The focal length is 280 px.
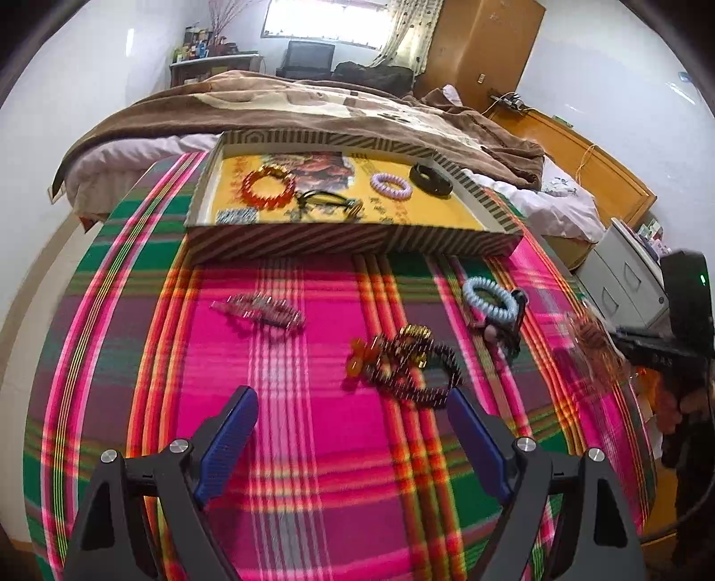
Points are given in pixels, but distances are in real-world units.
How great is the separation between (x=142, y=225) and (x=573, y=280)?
0.533 metres

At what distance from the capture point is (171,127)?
399 mm

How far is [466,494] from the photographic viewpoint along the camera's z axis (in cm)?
12.0

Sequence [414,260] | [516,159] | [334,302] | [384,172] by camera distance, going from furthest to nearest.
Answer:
1. [516,159]
2. [384,172]
3. [414,260]
4. [334,302]

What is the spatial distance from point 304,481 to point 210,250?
0.157m

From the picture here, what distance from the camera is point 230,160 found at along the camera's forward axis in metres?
0.287

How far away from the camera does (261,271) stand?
18.6 cm

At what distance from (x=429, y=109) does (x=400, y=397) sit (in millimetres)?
1849

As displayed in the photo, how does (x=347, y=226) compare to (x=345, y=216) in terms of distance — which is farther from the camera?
(x=345, y=216)

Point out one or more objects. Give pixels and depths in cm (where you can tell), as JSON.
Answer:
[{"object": "plaid cloth", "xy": [313, 447], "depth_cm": 12.3}, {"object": "brown blanket", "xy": [313, 107], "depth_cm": 72.2}, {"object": "blue coil tie", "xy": [489, 297]}, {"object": "wooden wardrobe", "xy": [486, 45]}, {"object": "clear clip", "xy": [259, 311]}, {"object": "lilac coil tie", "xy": [391, 186]}]

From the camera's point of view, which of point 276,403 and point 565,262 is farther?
point 565,262

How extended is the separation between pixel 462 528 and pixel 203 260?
0.783 feet

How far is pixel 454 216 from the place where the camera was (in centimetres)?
30.2

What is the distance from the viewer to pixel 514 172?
2.781 feet

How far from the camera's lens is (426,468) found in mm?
127

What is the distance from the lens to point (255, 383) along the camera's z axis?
0.450 ft

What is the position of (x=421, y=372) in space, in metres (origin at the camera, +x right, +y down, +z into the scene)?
(0.041, 0.037, 0.164)

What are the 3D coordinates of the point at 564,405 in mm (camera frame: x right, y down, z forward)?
(175, 77, 170)
